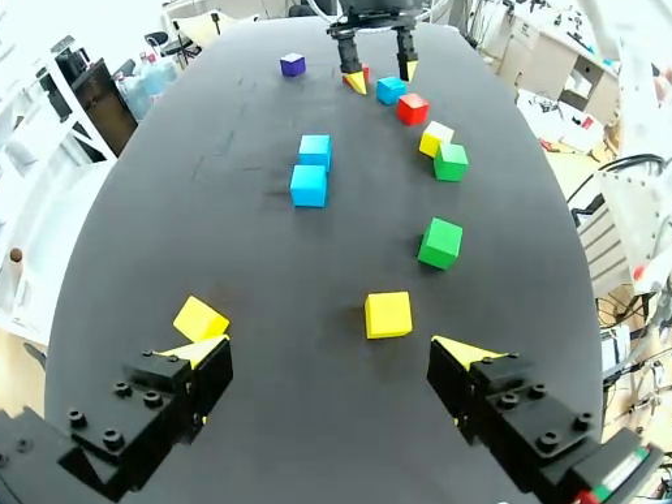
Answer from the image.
Query: How wide do my fingers need to spread to hold the blue cube at [309, 181]? A rough figure will do. Spell it out.
Result: three centimetres
Query: What's the z-distance of the blue cube at [309, 181] from the camera? A rough figure will do. Spell it out.
Result: twenty-five centimetres
